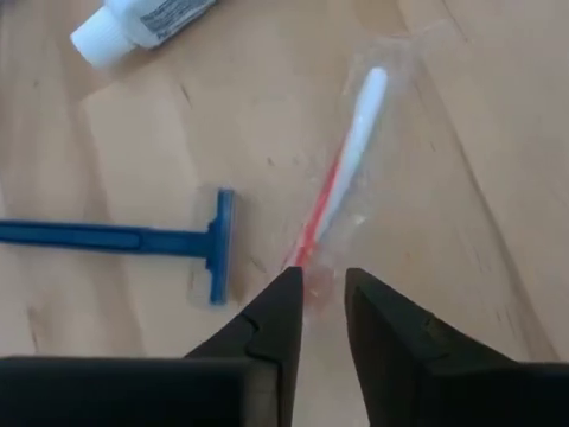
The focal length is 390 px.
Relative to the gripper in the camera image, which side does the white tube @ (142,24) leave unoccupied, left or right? Right
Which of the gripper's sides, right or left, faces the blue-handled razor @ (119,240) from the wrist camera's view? Left
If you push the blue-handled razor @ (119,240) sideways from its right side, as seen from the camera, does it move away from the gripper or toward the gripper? Away from the gripper
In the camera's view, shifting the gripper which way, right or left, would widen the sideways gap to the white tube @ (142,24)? Right
